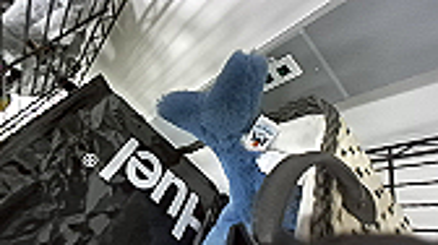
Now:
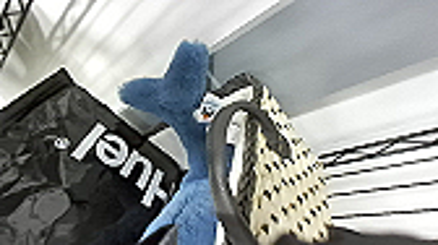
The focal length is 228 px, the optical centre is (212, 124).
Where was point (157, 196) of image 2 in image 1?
[190, 226]
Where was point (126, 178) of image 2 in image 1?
[157, 204]
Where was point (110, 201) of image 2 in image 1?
[139, 233]
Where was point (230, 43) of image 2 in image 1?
[283, 41]
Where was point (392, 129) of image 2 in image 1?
out of view
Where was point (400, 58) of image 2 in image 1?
out of view
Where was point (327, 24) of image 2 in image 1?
out of view
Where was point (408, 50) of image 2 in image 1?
out of view
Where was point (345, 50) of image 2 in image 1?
out of view
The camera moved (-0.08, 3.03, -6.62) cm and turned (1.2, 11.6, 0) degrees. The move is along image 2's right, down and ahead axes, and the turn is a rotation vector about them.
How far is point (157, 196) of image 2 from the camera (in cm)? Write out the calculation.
In image 1: (190, 226)
Lens distortion: small
With the camera's turn undone = (190, 226) rotated by (-1.2, -11.6, 0) degrees = (141, 236)
Disparity in y = 236 − 196 = 40 px
Pixels from centre = 236 − 124 = 112 px
Depth = (focal length × move down − pixels from centre × move ahead) ÷ disparity = (228 × 3.03 − 112 × (-6.62)) ÷ 40 = (690.84 − (-741.44)) ÷ 40 = 1432.28 ÷ 40 = 35.8 cm
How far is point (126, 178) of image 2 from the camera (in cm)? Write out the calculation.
In image 1: (157, 204)
Lens distortion: small
With the camera's turn undone = (157, 204) rotated by (-1.2, -11.6, 0) degrees = (104, 216)
Disparity in y = 216 − 178 = 38 px
Pixels from centre = 216 − 124 = 92 px
Depth = (focal length × move down − pixels from centre × move ahead) ÷ disparity = (228 × 3.03 − 92 × (-6.62)) ÷ 38 = (690.84 − (-609.04)) ÷ 38 = 1299.88 ÷ 38 = 34.2 cm
